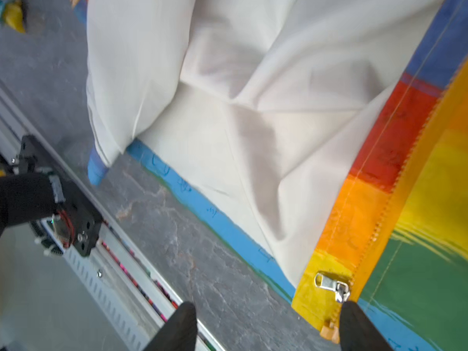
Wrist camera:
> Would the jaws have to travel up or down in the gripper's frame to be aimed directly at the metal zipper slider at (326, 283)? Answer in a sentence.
It's down in the gripper's frame.
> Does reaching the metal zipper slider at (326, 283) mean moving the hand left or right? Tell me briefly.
Should be right.
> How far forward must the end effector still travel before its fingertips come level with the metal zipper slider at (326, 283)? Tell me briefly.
Approx. 62 mm.
